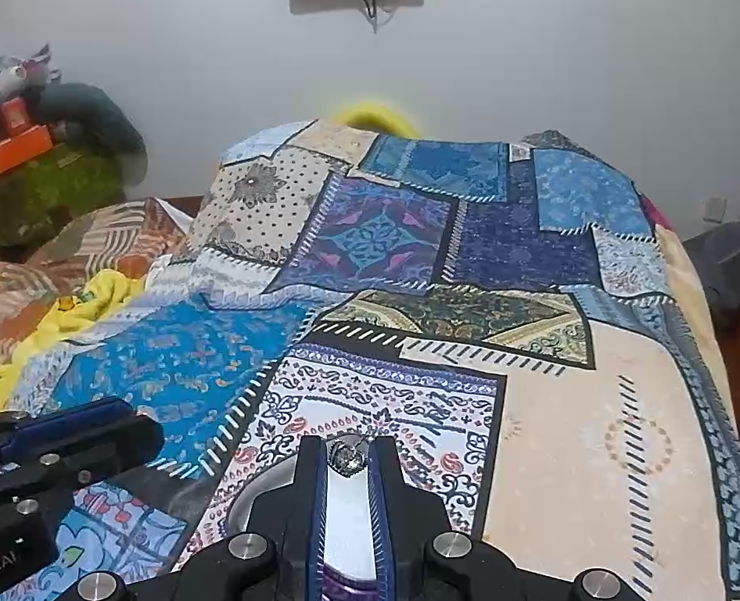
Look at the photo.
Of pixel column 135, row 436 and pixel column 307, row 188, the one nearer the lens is pixel column 135, row 436.
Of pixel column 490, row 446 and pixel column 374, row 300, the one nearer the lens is pixel column 490, row 446.
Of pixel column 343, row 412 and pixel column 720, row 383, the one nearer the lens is pixel column 343, row 412.
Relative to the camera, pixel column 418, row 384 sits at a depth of 35.2 cm.
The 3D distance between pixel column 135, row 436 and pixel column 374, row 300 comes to 34.4 cm.
